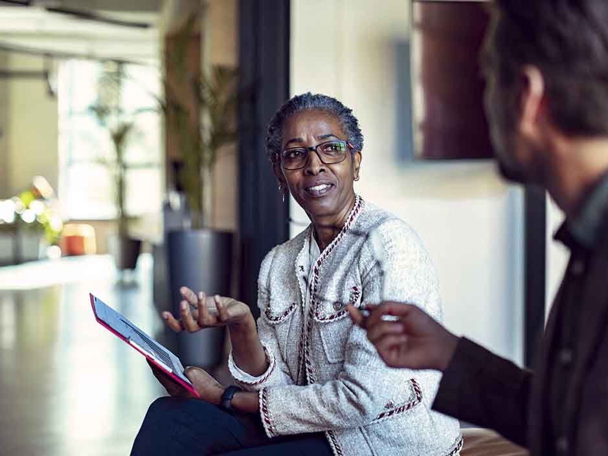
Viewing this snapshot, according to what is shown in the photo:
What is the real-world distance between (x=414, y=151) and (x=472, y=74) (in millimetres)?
475

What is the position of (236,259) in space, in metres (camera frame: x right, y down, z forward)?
(-0.51, 0.23, 6.61)

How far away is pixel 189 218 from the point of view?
7350mm

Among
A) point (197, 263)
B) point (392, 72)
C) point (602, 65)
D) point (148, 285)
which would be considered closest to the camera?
point (602, 65)

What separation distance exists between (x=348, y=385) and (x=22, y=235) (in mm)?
14306

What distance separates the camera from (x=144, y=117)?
18.3 metres

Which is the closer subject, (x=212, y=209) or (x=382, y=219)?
(x=382, y=219)

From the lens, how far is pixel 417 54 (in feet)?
14.1

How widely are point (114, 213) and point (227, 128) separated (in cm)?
1243

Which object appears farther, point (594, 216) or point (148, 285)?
point (148, 285)

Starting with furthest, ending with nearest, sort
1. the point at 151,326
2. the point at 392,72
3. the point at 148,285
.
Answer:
the point at 148,285 → the point at 151,326 → the point at 392,72

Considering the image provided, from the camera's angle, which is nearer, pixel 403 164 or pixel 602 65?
pixel 602 65

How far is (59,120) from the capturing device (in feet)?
59.5

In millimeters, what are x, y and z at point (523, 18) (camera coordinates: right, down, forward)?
(227, -217, 920)

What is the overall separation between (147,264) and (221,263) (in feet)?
33.0

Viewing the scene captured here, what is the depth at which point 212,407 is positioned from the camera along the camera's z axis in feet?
6.18

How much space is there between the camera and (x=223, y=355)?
573 cm

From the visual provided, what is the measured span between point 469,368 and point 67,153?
17.9 m

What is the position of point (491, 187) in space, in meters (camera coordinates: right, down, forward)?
(0.96, -0.21, 4.54)

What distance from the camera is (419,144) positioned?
4347mm

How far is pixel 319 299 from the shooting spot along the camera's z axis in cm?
179

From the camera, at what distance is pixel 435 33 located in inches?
169

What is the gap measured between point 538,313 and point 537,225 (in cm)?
43
